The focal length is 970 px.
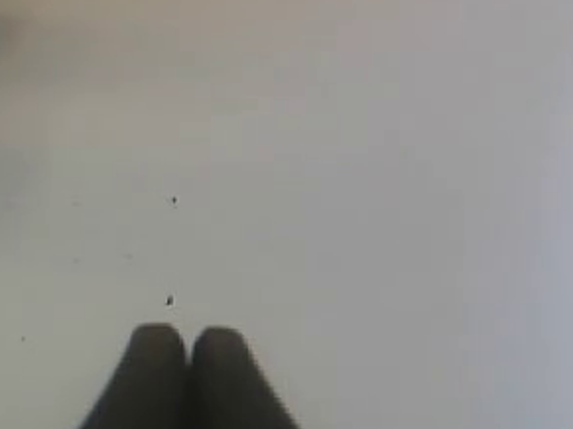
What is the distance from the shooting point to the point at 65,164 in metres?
0.392

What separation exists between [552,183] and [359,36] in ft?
0.452

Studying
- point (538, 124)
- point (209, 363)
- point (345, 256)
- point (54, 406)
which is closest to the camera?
point (209, 363)

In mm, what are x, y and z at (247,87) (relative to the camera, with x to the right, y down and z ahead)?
(-18, -59, 452)

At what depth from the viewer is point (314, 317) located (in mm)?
336

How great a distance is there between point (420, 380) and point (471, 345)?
0.026 meters

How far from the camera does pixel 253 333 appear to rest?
0.328 meters

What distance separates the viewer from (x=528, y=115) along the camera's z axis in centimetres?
45.2

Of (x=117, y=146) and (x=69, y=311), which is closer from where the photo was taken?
(x=69, y=311)

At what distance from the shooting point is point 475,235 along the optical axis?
0.381m

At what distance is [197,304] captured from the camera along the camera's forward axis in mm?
336

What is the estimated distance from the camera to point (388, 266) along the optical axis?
1.185 feet

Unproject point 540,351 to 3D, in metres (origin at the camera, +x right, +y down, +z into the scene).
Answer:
(0.083, 0.045, 0.335)

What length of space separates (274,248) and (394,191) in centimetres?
6.3

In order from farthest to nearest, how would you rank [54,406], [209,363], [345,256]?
[345,256]
[54,406]
[209,363]

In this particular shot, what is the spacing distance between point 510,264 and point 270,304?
3.65 inches

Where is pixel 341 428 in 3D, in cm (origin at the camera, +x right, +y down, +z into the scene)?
(1.6, 6.4, 30.1)

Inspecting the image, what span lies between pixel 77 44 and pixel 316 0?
13.7 cm

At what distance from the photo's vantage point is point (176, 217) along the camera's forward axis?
0.372m

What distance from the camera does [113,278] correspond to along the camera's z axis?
34.1cm

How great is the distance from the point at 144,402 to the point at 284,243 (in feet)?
0.888

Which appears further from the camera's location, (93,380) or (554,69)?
(554,69)
